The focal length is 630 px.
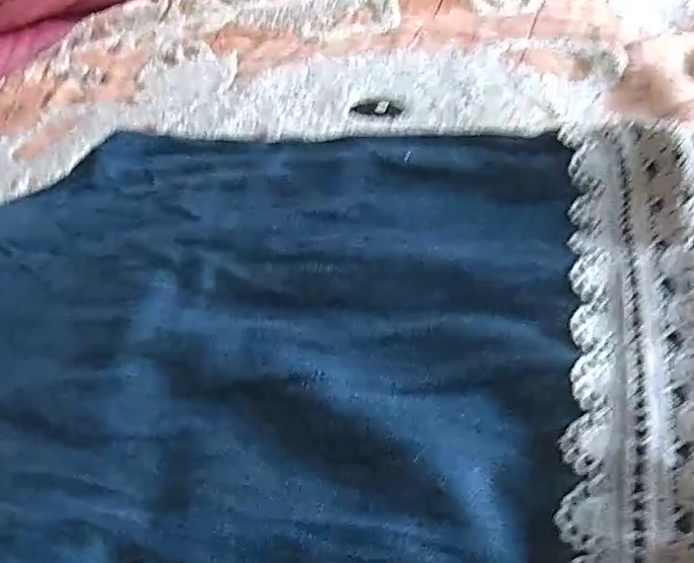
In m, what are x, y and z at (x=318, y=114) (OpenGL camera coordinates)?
(-0.016, 0.095, -0.344)

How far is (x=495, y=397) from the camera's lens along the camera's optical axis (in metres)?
0.163

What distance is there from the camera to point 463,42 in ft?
1.355

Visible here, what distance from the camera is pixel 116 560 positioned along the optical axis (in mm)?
155

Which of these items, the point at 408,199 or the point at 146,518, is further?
the point at 408,199

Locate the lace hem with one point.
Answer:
(649, 393)

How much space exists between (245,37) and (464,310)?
379mm

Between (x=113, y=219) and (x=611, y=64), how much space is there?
0.308m

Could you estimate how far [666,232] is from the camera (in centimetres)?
18.5

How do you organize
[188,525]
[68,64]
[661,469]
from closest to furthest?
1. [661,469]
2. [188,525]
3. [68,64]

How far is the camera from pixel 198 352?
201 millimetres

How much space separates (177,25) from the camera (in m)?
0.577

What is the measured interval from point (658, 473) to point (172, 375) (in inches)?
5.83

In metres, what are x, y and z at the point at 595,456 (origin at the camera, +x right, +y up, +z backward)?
(0.062, -0.042, -0.141)

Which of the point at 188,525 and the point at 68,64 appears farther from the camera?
the point at 68,64

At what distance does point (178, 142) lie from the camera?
0.304 m

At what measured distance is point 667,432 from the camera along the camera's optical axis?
13.8 centimetres

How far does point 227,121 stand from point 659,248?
255 mm
